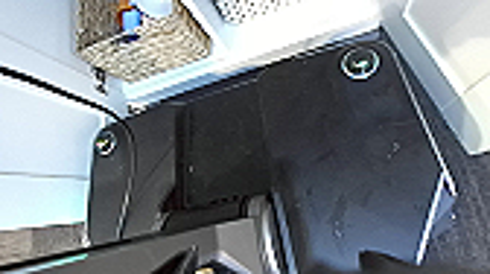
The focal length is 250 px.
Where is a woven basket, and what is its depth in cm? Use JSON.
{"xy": [173, 45], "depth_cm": 68.1}
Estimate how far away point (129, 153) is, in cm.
55.2
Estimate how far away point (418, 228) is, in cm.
33.4
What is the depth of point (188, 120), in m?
0.57
